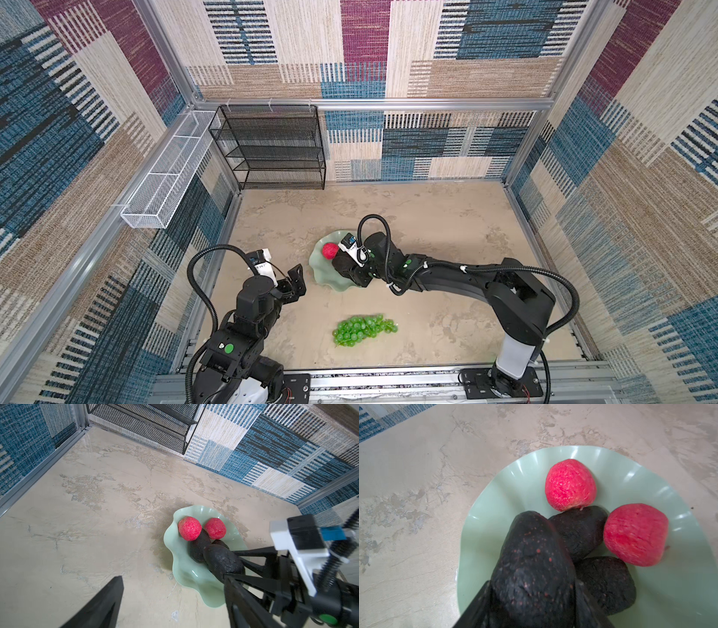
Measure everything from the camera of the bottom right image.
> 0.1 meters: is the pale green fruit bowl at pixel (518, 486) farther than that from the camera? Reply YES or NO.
YES
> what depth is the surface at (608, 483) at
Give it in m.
roughly 0.183 meters
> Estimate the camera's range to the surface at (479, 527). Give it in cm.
roughly 16.7 centimeters
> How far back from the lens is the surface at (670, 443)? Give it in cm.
roughly 25.2 centimeters
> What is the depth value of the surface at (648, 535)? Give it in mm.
roughly 131 millimeters
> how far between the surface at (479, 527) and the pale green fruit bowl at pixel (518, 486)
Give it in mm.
roughly 68 millimeters
